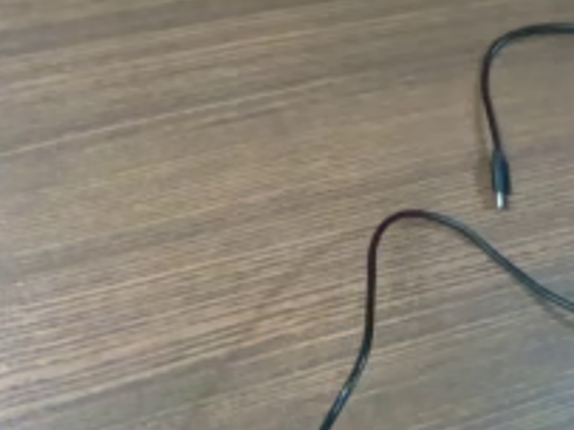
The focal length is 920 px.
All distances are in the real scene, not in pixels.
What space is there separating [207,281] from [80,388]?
0.211 ft

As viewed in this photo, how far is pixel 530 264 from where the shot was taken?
1.381 feet

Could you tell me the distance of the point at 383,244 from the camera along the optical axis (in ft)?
1.36

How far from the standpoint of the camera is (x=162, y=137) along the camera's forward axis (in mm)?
421

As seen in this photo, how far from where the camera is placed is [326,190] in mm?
421

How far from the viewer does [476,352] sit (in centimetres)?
40.5

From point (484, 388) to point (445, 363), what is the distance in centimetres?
2.0

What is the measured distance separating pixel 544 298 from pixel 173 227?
0.17 metres

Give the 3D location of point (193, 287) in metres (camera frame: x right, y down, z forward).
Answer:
(-0.037, 0.029, 0.400)

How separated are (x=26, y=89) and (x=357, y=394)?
7.73 inches

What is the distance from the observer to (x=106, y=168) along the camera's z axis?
413 mm

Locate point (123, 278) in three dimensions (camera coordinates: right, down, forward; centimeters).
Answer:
(-6.6, 2.5, 39.9)

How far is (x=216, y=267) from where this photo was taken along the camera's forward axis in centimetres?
40.4

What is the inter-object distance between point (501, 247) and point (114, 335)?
0.570ft

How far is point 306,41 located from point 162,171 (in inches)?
3.75

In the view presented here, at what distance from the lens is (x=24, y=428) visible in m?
0.38

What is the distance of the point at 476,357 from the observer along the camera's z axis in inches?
15.93

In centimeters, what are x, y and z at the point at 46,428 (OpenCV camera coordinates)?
(-9.0, 8.0, 37.8)
